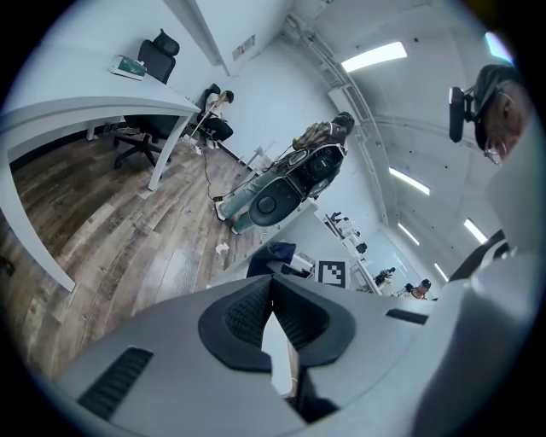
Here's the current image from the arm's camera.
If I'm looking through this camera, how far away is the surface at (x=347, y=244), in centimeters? 167.3cm
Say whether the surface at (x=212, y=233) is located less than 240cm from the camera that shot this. Yes
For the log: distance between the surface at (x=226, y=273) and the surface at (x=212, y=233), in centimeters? 80.8cm
